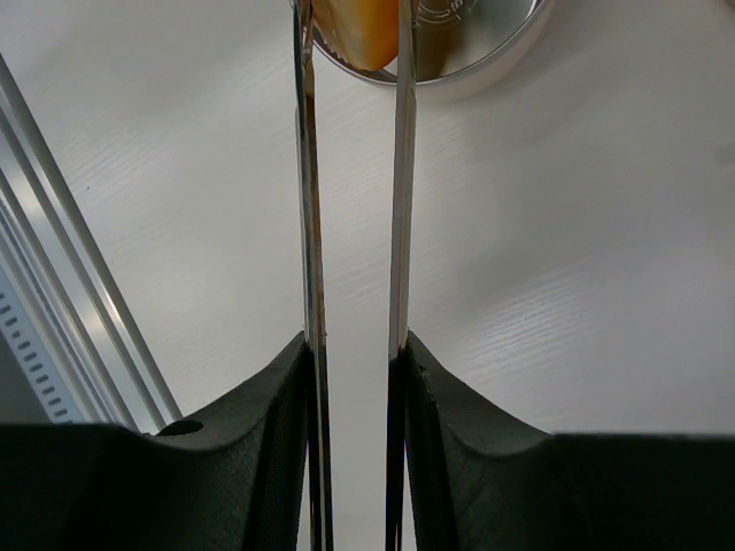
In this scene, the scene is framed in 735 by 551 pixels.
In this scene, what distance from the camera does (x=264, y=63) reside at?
261mm

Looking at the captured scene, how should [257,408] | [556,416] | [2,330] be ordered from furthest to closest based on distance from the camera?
1. [2,330]
2. [556,416]
3. [257,408]

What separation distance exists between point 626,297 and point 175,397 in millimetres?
315

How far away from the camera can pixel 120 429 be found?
0.04 metres

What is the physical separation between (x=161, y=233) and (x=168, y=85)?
0.318 ft

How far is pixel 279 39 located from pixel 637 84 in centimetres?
18.9

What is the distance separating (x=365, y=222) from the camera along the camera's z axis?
26.5 cm

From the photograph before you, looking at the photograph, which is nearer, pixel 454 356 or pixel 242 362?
pixel 454 356

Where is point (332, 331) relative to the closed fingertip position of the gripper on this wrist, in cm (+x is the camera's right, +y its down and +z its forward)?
(-1.9, 1.3, 14.0)

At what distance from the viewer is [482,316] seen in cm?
25.7

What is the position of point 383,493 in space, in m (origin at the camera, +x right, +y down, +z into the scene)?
(0.011, 0.146, 0.306)

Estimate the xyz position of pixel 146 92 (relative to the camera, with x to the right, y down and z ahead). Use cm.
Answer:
(-14.3, -12.1, 28.9)

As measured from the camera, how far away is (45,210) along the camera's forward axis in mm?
339

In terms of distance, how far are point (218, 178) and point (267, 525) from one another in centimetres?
24.9

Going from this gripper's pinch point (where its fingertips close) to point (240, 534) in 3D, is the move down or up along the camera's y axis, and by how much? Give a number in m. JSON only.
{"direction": "down", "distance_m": 0.017}

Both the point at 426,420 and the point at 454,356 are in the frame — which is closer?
the point at 426,420

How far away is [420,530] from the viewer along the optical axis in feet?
0.34

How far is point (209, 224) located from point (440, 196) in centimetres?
15.3

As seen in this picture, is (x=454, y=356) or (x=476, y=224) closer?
(x=476, y=224)

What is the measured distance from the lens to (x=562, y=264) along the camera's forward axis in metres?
0.24

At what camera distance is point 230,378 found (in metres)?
0.32

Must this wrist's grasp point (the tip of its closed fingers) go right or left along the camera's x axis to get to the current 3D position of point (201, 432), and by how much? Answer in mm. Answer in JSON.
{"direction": "left", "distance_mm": 23}

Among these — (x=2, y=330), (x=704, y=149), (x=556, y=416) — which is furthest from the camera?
(x=2, y=330)

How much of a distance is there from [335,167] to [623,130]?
15.0 cm

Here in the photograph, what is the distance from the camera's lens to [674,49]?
0.665 ft

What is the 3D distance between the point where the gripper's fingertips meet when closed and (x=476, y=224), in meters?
0.13

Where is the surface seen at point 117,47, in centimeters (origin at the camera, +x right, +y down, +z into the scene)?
(-16.2, -15.0, 28.8)
